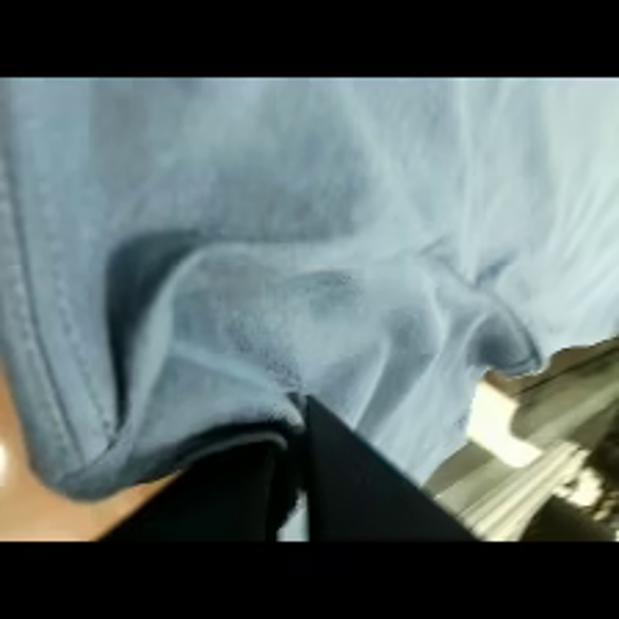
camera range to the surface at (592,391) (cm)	72
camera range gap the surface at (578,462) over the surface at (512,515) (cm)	18
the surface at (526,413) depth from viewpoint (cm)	58
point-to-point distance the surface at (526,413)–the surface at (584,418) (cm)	18
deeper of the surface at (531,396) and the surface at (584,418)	surface at (584,418)
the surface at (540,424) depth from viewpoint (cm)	61
